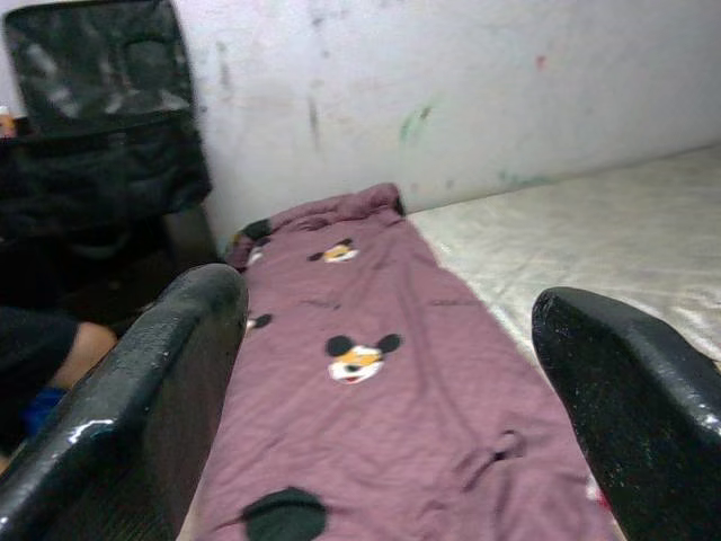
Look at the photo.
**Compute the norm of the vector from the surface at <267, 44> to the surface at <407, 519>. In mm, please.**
1258 mm

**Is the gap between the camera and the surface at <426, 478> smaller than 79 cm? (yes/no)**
yes

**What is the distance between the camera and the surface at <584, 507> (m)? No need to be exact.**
0.44 m

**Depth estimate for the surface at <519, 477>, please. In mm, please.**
455 mm

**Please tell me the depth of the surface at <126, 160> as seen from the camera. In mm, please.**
953 mm

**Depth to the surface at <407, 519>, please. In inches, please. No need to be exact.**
19 in

